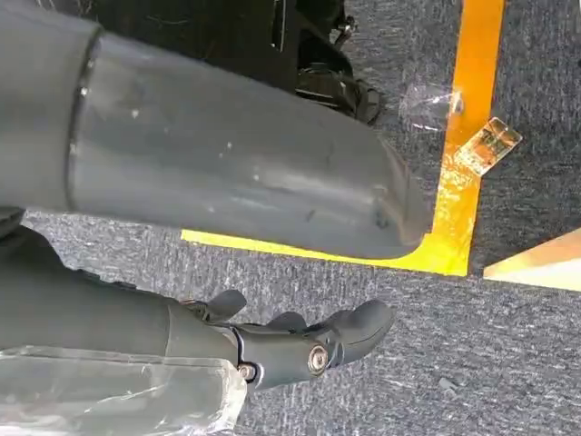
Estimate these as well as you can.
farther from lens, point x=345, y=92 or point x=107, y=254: Point x=107, y=254
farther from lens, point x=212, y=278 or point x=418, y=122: Point x=212, y=278
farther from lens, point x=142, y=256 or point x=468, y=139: Point x=142, y=256
